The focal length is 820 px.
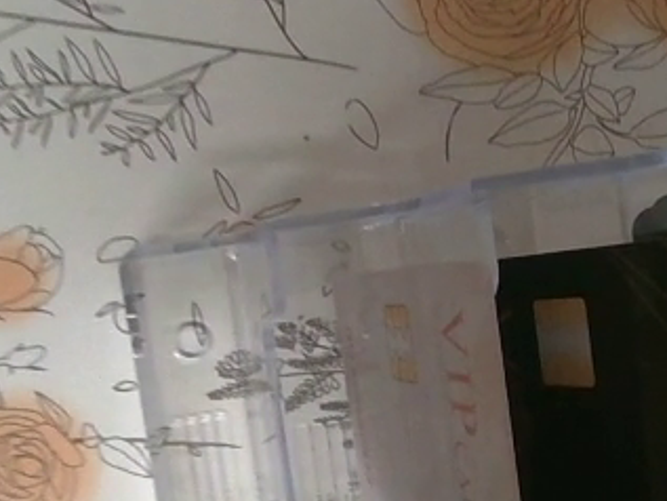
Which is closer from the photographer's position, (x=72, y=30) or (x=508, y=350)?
(x=508, y=350)

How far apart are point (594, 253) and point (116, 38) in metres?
0.111

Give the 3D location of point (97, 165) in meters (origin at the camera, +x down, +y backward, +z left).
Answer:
(-0.017, -0.166, 0.047)

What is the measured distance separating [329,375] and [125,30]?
8.0 centimetres

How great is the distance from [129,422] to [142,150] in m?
0.055

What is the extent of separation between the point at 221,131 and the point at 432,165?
4.3 cm

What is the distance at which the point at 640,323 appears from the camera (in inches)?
3.59

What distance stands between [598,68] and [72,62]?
107 mm

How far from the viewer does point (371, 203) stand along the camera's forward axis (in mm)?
169

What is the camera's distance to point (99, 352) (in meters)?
0.164

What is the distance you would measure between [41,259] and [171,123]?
1.48 inches

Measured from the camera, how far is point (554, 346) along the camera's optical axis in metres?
0.102

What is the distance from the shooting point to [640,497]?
0.304 feet

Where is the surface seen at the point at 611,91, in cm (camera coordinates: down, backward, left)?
(-3.3, -17.3, -5.8)

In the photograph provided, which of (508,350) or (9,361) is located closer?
(508,350)

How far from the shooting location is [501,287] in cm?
10.8

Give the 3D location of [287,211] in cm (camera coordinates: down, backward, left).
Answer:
(-0.8, -16.8, 0.9)

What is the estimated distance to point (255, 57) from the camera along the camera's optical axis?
168mm

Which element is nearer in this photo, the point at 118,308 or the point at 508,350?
the point at 508,350

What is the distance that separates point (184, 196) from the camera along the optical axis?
16.7 cm

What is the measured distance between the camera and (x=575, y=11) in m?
0.173
